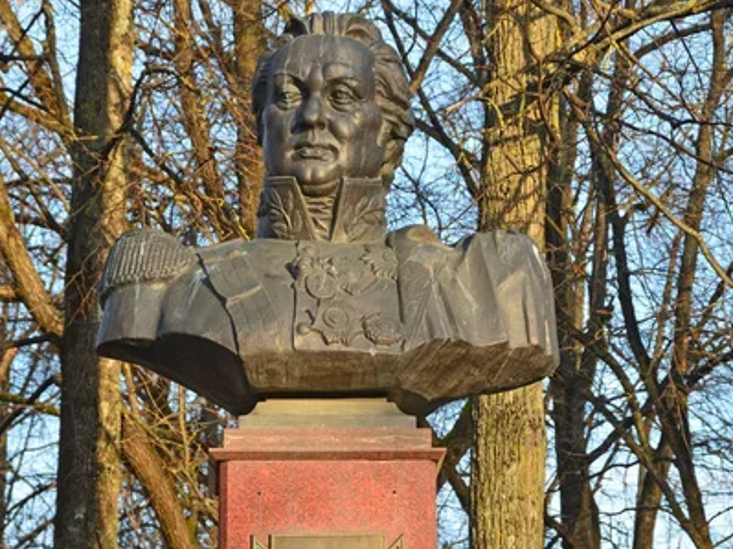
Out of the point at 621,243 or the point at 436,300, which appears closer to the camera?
the point at 436,300

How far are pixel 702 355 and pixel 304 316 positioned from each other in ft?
23.0

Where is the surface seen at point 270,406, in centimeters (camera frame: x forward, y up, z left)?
(632, -41, 30)

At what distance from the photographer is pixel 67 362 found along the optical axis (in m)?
11.5

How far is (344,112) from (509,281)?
2.65 ft

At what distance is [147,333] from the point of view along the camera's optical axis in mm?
6331

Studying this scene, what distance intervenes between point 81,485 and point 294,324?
539 centimetres

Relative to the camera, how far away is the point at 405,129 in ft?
22.6

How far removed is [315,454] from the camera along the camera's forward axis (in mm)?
6168

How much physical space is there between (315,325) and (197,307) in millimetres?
390

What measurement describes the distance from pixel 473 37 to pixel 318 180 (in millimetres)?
6735

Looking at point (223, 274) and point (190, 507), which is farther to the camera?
point (190, 507)

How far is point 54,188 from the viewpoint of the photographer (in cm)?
1168

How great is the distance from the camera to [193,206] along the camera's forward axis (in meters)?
11.5

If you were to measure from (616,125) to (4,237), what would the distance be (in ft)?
11.6

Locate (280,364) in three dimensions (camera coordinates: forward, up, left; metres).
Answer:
(6.21, -0.28, 0.26)

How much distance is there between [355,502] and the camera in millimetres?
6175

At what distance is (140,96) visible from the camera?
471 inches

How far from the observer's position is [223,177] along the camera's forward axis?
11997 millimetres

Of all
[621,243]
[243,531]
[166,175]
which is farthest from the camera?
[621,243]

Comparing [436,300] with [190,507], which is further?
[190,507]

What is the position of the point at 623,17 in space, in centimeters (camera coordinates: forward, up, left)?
(1050, 133, -133)

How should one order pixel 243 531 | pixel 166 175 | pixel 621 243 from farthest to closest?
1. pixel 621 243
2. pixel 166 175
3. pixel 243 531
